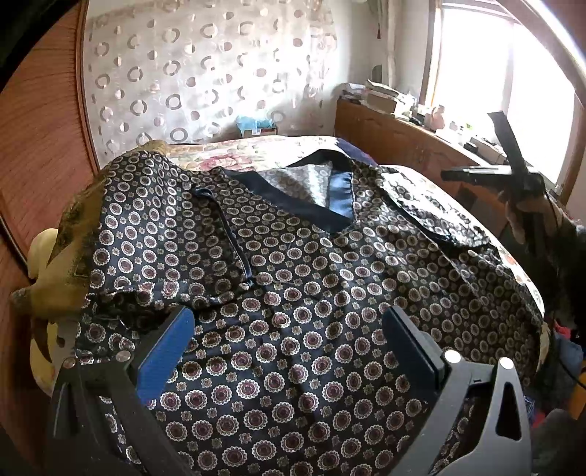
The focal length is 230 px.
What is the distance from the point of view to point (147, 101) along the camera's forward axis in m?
1.270

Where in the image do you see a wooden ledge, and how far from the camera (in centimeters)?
(403,139), 136.0 centimeters

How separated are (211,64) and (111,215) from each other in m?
1.851

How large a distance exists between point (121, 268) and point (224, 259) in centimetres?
10.1

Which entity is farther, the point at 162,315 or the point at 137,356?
the point at 162,315

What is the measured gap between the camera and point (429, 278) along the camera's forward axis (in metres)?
0.219

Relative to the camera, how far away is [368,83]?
141.0 centimetres

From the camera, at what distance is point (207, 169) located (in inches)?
37.73

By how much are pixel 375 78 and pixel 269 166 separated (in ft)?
5.734

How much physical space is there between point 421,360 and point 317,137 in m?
1.513

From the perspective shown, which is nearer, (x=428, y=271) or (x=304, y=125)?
(x=428, y=271)

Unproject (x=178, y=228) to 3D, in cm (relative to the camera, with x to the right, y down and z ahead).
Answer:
(-12.3, -2.1, 23.9)

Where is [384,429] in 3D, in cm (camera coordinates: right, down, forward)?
(7.0, 13.0, 11.1)

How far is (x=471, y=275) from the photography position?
223 mm

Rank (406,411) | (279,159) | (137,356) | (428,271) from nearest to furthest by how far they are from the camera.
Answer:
(137,356) < (406,411) < (428,271) < (279,159)

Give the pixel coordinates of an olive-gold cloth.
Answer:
(70, 264)

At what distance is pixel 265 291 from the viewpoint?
7.84 inches

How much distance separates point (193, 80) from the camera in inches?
51.97

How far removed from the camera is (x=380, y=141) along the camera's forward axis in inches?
61.62
